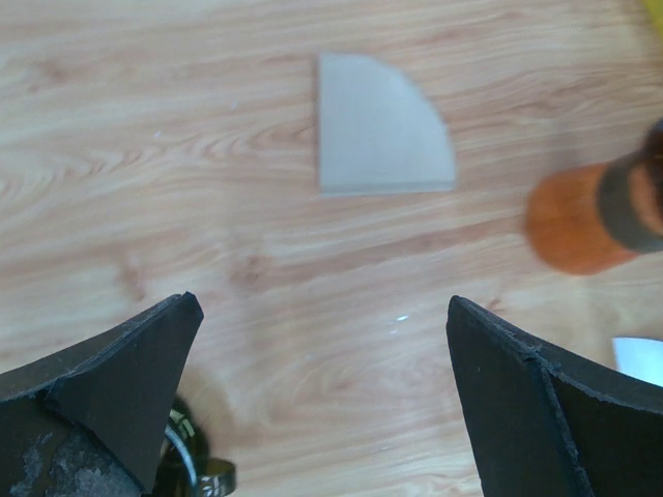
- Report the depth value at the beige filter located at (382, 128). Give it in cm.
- About 36.2 cm.
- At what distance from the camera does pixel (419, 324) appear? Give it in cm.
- I'd say 35.7 cm.
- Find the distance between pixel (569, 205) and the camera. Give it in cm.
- Somewhere near 33.6 cm.
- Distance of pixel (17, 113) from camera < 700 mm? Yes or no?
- Yes.
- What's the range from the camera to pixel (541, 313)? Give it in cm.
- Approximately 37.1 cm.
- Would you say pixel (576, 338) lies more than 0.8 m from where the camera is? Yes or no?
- No.
